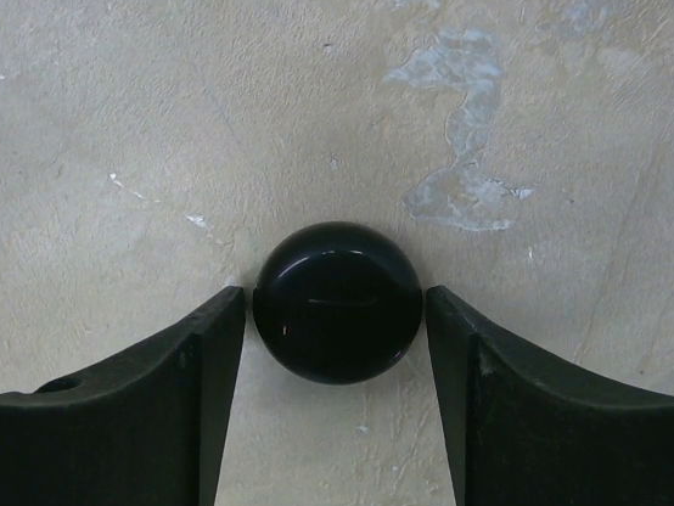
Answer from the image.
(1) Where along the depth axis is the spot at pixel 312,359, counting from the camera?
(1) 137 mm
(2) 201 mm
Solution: 1
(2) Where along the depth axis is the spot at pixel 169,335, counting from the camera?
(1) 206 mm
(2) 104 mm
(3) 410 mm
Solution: 2
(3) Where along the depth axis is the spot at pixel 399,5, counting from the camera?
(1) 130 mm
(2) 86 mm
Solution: 1
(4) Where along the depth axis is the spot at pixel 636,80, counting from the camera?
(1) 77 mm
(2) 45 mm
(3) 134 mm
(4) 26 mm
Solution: 3
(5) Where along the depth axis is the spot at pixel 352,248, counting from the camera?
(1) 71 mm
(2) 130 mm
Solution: 2
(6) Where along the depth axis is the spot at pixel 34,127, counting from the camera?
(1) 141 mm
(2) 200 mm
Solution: 1
